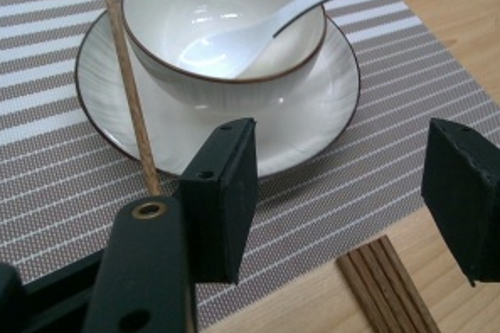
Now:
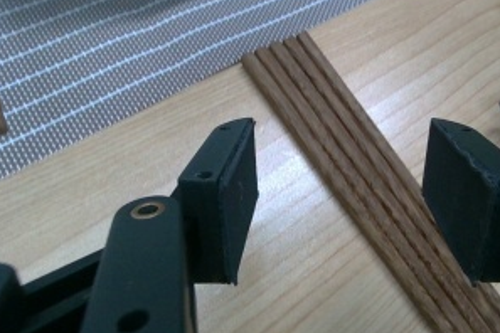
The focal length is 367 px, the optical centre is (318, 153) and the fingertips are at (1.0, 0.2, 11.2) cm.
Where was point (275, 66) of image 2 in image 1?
[363, 268]
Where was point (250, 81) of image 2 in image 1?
[344, 280]
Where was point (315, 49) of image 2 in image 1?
[393, 253]
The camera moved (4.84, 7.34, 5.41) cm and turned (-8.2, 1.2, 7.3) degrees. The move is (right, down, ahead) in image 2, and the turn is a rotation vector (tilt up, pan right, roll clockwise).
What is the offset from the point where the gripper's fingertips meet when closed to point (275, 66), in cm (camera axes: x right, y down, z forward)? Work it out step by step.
In image 1: (363, 268)
Lens distortion: small
Corrected for the turn = (363, 268) rotated by (8.2, -1.2, -7.3) degrees = (364, 206)
Parallax in y = 206 − 66 = 140 px
Pixels from centre = 206 − 153 = 53 px
Depth = (focal length × move down − pixels from centre × move ahead) / parallax = (367 × 7.34 − 53 × 5.41) / 140 = (2693.78 − 286.73) / 140 = 2407.05 / 140 = 17.2 cm
Right of the camera = (x − centre x) × depth / focal length = (275 − 318) × 17.2 / 367 = -2.0 cm
Down from the camera = (y − centre y) × depth / focal length = (66 − 153) × 17.2 / 367 = -4.1 cm
Offset = (right, down, depth) − fingertips = (-2.0, -4.1, 17.2) − (1.0, 0.2, 11.2) = (-3.0, -4.3, 6.0) cm
Would the fingertips close on that exact spot? no
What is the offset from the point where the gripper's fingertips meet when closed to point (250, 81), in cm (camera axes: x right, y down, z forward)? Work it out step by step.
In image 1: (344, 280)
Lens distortion: small
Corrected for the turn = (344, 280) rotated by (8.2, -1.2, -7.3) degrees = (348, 220)
Parallax in y = 220 − 81 = 139 px
Pixels from centre = 220 − 153 = 67 px
Depth = (focal length × move down − pixels from centre × move ahead) / parallax = (367 × 7.34 − 67 × 5.41) / 139 = (2693.78 − 362.47) / 139 = 2331.31 / 139 = 16.8 cm
Right of the camera = (x − centre x) × depth / focal length = (250 − 318) × 16.8 / 367 = -3.1 cm
Down from the camera = (y − centre y) × depth / focal length = (81 − 153) × 16.8 / 367 = -3.3 cm
Offset = (right, down, depth) − fingertips = (-3.1, -3.3, 16.8) − (1.0, 0.2, 11.2) = (-4.1, -3.5, 5.6) cm
Would the fingertips close on that exact spot? no
